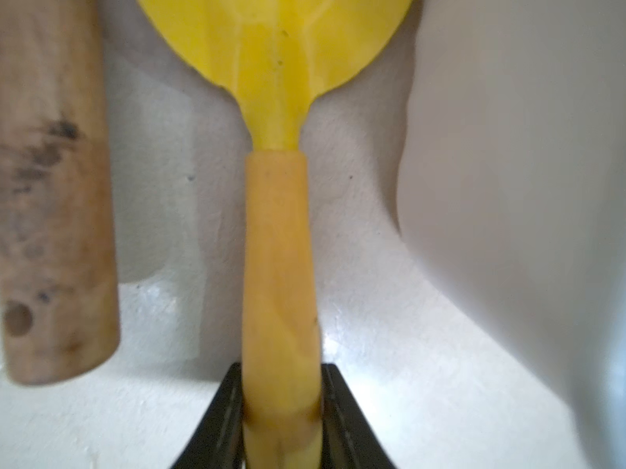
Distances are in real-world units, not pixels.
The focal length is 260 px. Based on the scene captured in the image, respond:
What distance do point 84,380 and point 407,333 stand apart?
0.114 m

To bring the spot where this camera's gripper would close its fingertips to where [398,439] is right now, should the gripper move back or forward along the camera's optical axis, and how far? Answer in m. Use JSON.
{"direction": "forward", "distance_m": 0.022}

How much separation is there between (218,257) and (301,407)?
0.153 ft

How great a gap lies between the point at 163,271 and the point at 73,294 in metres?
0.028

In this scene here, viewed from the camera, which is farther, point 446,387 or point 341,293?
point 446,387

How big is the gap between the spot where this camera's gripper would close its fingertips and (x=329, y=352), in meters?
0.018

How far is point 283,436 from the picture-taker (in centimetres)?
7.1

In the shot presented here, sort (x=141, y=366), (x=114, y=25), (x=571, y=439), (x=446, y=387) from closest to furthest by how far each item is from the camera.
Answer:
(x=114, y=25)
(x=141, y=366)
(x=446, y=387)
(x=571, y=439)

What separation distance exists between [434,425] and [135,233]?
137mm

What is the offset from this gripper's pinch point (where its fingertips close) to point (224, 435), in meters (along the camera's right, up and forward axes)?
(-0.012, 0.000, -0.030)

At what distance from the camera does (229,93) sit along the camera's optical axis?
0.232 feet

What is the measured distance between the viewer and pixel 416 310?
0.341ft

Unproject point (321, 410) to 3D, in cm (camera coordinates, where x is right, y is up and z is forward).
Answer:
(0.2, -4.7, 7.6)

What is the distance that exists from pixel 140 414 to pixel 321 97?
0.117 metres

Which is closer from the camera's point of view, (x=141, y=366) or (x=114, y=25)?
(x=114, y=25)

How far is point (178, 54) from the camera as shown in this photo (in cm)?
6.2

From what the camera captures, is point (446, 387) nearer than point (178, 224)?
No

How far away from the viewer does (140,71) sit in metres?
0.064

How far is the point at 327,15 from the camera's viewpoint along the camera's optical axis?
0.069 meters

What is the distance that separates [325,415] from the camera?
7.4cm

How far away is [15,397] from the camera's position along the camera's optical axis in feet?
0.252

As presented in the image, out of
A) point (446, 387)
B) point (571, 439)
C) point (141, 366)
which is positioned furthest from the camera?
point (571, 439)

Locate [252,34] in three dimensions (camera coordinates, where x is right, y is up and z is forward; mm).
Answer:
(-16, 48, 65)

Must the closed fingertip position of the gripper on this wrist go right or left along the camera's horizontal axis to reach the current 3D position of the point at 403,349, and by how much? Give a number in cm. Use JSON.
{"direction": "right", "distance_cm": 4.5}

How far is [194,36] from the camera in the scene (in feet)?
0.203

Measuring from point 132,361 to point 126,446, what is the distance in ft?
0.114

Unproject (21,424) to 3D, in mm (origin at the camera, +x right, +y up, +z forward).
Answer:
(-98, -60, 80)
